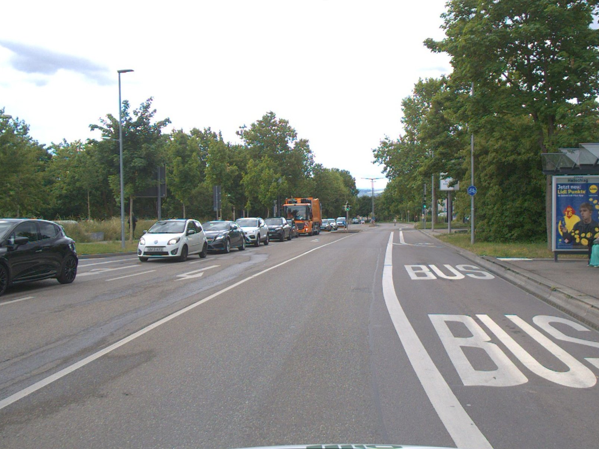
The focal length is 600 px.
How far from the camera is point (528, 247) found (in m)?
21.6

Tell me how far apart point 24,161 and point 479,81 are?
22.1m

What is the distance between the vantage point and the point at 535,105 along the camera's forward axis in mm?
19922

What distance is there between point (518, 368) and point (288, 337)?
110 inches

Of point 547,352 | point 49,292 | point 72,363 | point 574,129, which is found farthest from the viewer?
point 574,129

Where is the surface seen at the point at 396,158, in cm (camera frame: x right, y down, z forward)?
(1225, -799, 7580)

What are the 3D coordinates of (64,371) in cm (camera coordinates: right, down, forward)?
(-225, 134, 588)

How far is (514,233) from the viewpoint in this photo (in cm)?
2608

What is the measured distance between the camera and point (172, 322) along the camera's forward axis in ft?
28.3

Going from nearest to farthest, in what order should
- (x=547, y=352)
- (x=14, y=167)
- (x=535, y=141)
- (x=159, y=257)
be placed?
(x=547, y=352)
(x=159, y=257)
(x=535, y=141)
(x=14, y=167)

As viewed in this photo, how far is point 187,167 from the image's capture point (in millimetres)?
37943

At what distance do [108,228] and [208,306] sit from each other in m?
32.4

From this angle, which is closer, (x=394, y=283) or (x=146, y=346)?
(x=146, y=346)

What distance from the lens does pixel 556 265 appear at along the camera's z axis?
14.8m

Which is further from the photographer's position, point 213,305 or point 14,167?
point 14,167

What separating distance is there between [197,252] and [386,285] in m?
11.8

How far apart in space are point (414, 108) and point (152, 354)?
68804mm

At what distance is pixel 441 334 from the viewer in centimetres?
769

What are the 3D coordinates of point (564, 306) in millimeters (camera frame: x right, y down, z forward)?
(4422, 1310, 9940)

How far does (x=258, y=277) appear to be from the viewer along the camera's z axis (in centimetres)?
1451

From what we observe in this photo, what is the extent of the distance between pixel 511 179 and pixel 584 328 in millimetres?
18072

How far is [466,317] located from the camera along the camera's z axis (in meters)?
8.99
